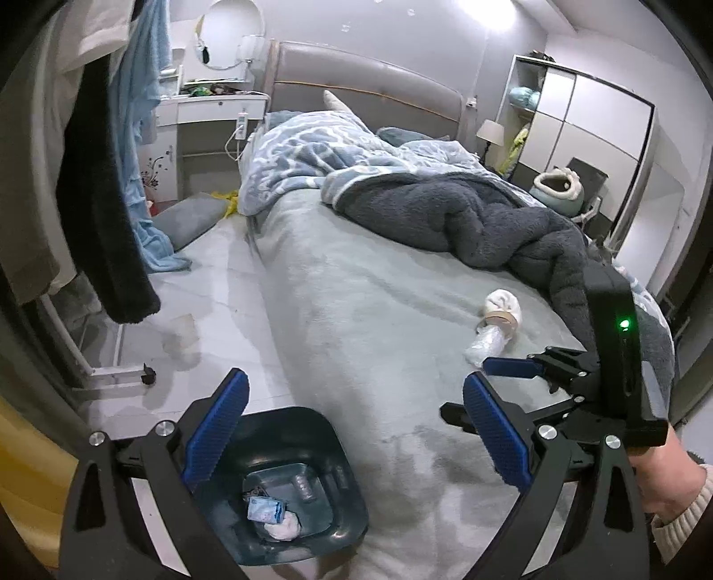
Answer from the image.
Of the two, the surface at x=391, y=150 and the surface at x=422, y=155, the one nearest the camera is the surface at x=391, y=150.
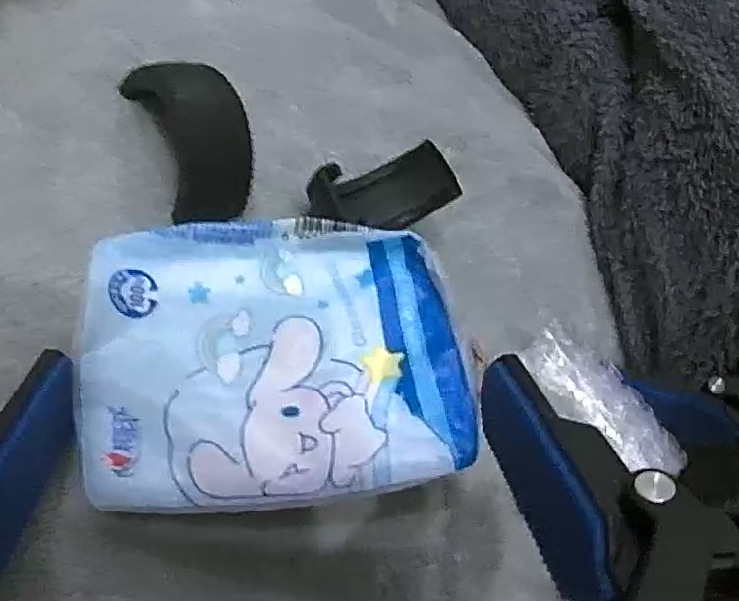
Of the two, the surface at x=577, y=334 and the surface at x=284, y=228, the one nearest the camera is the surface at x=284, y=228.
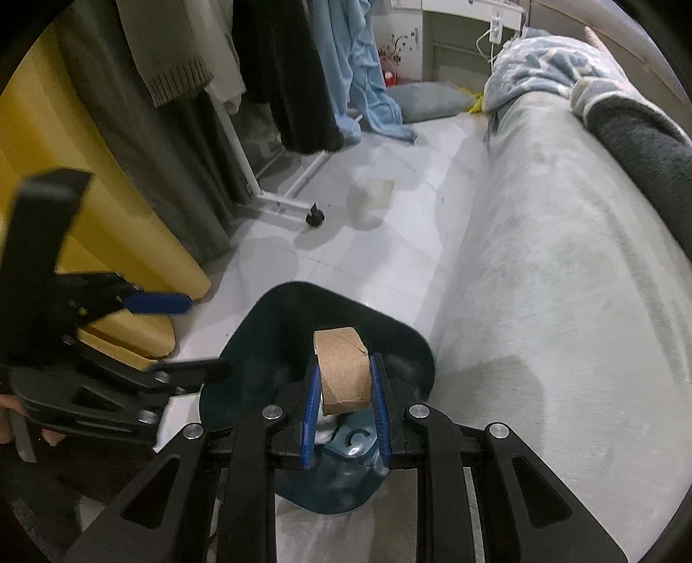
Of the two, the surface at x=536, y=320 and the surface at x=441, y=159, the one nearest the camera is the surface at x=536, y=320.
